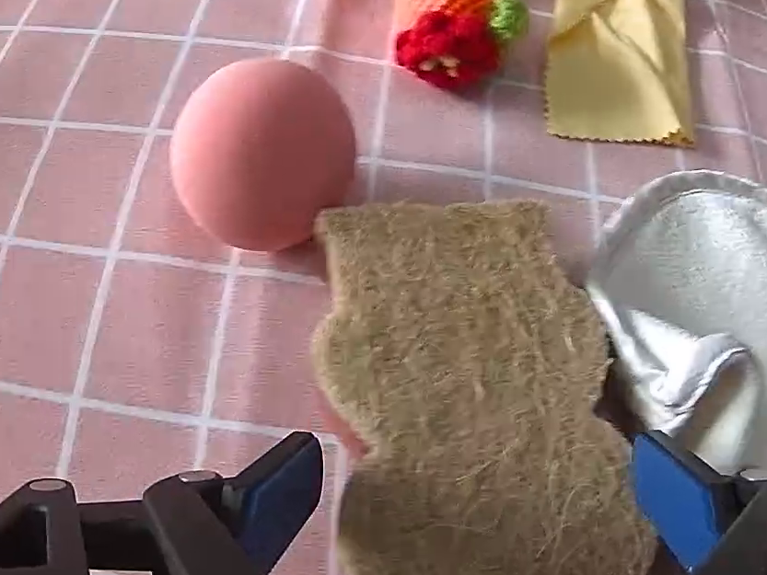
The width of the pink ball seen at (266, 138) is 5 centimeters.
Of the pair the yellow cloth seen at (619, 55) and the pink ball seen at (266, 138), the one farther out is the yellow cloth.
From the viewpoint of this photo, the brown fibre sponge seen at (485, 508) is 15 centimeters away.
